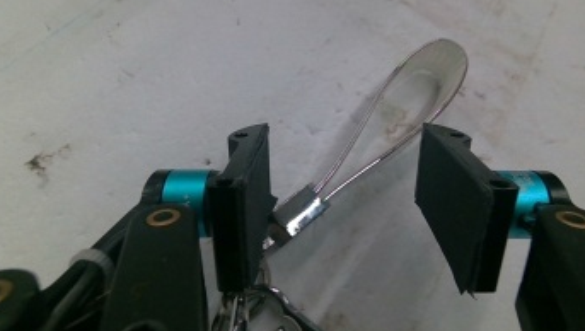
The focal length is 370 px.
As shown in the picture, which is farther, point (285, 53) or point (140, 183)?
point (285, 53)

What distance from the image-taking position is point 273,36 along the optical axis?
0.147 m

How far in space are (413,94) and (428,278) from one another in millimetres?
67

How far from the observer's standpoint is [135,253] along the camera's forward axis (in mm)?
59

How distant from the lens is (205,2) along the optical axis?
0.505 ft

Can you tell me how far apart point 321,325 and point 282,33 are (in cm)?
10.8

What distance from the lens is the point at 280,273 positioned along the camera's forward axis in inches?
4.27

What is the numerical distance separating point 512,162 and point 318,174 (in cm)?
7.0

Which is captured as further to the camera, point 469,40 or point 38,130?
point 469,40

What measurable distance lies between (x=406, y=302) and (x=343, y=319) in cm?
1.9

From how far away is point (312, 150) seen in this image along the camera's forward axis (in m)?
0.126

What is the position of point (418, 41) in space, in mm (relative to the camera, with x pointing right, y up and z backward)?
(53, 52, -150)

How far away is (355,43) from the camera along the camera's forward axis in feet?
0.485

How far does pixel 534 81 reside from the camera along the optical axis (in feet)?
0.471

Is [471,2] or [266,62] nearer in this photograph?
[266,62]

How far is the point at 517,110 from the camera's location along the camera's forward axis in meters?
0.137

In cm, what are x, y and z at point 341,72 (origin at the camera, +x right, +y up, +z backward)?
(1.9, 3.6, -14.1)
